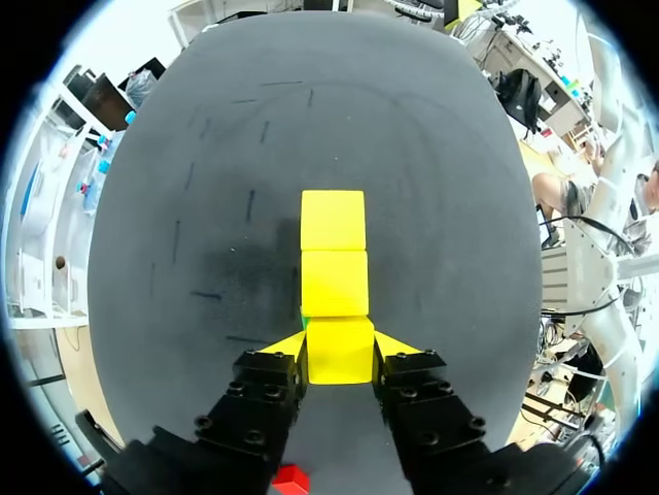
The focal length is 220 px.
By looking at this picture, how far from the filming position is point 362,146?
0.683 feet

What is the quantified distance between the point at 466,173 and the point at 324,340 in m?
0.244

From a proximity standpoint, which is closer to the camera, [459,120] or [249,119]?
[249,119]

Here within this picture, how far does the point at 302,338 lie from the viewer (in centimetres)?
9.8

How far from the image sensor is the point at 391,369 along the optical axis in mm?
70

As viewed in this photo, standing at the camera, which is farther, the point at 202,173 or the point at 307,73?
the point at 307,73

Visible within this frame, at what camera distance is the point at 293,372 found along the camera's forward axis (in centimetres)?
7.5

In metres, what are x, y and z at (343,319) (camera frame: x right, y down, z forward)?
(0.002, 0.030, 0.095)

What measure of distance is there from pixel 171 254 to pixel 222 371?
12.9 centimetres

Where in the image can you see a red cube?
(290, 477)

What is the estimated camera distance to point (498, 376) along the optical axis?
0.184 metres

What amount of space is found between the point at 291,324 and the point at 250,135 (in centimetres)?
20.1

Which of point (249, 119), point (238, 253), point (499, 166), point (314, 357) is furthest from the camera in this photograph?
point (499, 166)

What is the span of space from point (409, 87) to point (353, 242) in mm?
284

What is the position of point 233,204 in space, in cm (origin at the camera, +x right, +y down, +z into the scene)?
(-10.3, -4.6, 18.8)

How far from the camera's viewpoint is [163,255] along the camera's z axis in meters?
0.174

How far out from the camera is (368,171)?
20.4 cm

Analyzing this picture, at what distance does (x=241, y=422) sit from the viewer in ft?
0.153
